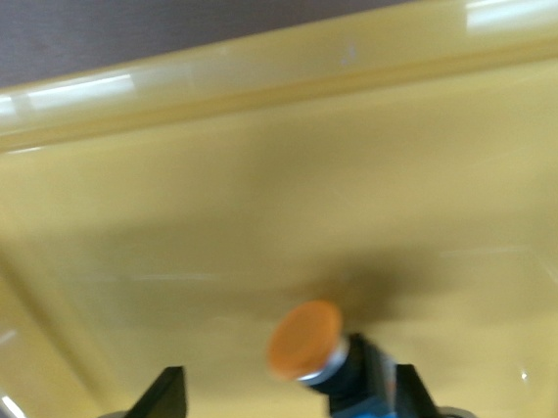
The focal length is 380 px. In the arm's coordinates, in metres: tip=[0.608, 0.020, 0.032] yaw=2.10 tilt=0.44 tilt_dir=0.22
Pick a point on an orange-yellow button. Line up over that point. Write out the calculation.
Orange-yellow button: pixel (307, 335)
Going straight down, the gripper lands at: (290, 374)
Error right in the picture ≈ 0.006 m
Error up in the picture ≈ 0.014 m
Picture right, in the arm's axes = (cos(yaw), sin(yaw)) = (cos(2.10), sin(2.10)) = (-0.505, 0.863)
Picture up, in the arm's axes = (-sin(yaw), cos(yaw)) = (-0.863, -0.505)
Move = error right * picture right + error up * picture up = 0.006 * (-0.505, 0.863) + 0.014 * (-0.863, -0.505) = (-0.015, -0.002) m
New position = tip + move = (0.608, 0.020) + (-0.015, -0.002) = (0.593, 0.018) m
Distance to move = sqrt((-0.015)^2 + (-0.002)^2) = 0.015 m
Lined up to begin with (within 0.02 m)? 0.015 < 0.02, so yes
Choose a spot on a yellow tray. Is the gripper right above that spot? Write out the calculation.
Yellow tray: pixel (412, 163)
Going straight down, the gripper lands at: (290, 374)
Error right in the picture ≈ 0.045 m
Error up in the picture ≈ 0.084 m
Picture right, in the arm's axes = (cos(yaw), sin(yaw)) = (cos(2.10), sin(2.10)) = (-0.505, 0.863)
Picture up, in the arm's axes = (-sin(yaw), cos(yaw)) = (-0.863, -0.505)
Move = error right * picture right + error up * picture up = 0.045 * (-0.505, 0.863) + 0.084 * (-0.863, -0.505) = (-0.095, -0.004) m
New position = tip + move = (0.608, 0.020) + (-0.095, -0.004) = (0.513, 0.016) m
Distance to move = sqrt((-0.095)^2 + (-0.004)^2) = 0.095 m
Lined up (within 0.02 m)? 0.095 >= 0.02, so no
